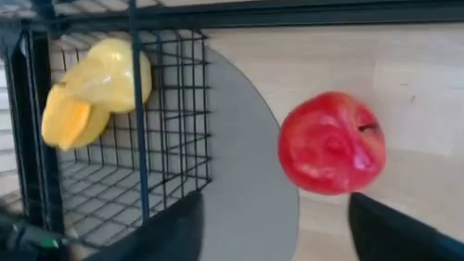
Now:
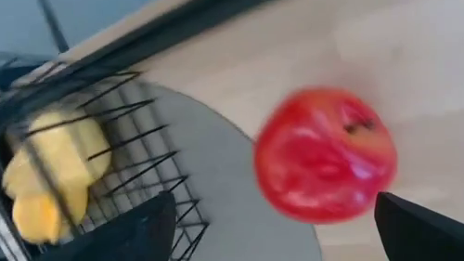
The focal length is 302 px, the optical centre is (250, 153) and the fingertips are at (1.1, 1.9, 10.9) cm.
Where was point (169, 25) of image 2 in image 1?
[252, 11]
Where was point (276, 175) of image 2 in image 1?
[296, 147]
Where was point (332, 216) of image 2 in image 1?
[324, 188]
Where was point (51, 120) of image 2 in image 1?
[117, 45]
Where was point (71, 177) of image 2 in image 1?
[114, 100]
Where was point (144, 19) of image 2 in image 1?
out of view
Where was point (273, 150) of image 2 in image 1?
[300, 128]
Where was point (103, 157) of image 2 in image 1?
[145, 93]
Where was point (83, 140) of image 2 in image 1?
[139, 72]
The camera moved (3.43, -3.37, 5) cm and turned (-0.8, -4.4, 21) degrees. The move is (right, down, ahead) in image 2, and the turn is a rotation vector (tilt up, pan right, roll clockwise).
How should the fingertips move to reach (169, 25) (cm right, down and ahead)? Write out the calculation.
Same point in image 1: (252, 11)
Lens distortion: small
With the camera's turn undone = (252, 11) rotated by (0.8, 4.4, -21) degrees = (223, 11)
Shift in x = 223 - 169 = 54 px
Pixels from centre = 223 - 250 = -27 px
Depth = (focal length * move right - pixels from centre * move ahead) / shift = (302 * 3.43 - (-27) * 5) / 54 = (1035.86 - (-135)) / 54 = 1170.86 / 54 = 21.7 cm
Right of the camera ≈ -5.9 cm
Down from the camera ≈ -9.3 cm
Offset = (right, down, depth) - fingertips = (-5.9, -9.3, 21.7) - (1.1, 1.9, 10.9) = (-7.0, -11.2, 10.8) cm
Between the fingers? no
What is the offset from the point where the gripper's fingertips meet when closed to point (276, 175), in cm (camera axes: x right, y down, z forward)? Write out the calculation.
Same point in image 1: (296, 147)
Lens distortion: small
With the camera's turn undone = (296, 147) rotated by (0.8, 4.4, -21) degrees = (313, 122)
Shift in y = 122 - 175 = -53 px
Pixels from centre = 122 - 153 = -31 px
Depth = (focal length * move down - pixels from centre * move ahead) / shift = (302 * (-3.37) - (-31) * 5) / (-53) = (-1017.74 - (-155)) / (-53) = -862.74 / (-53) = 16.3 cm
Right of the camera = (x - centre x) * depth / focal length = (276 - 250) * 16.3 / 302 = 1.4 cm
Down from the camera = (y - centre y) * depth / focal length = (175 - 153) * 16.3 / 302 = 1.2 cm
Offset = (right, down, depth) - fingertips = (1.4, 1.2, 16.3) - (1.1, 1.9, 10.9) = (0.3, -0.7, 5.4) cm
Between the fingers? no
